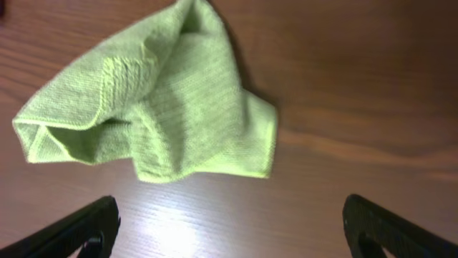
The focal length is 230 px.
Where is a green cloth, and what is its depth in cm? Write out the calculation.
Pixel: (147, 102)
Edges: (31, 98), (241, 87)
Span in the image = √((241 − 31)² + (98 − 87)²) = 210 px
Real span ≈ 17.0 cm
Depth = focal length × real span / span in the image = 230 × 17.0 / 210 = 18.6 cm
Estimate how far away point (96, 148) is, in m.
0.209
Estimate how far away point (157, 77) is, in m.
0.198
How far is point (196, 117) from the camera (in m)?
0.210
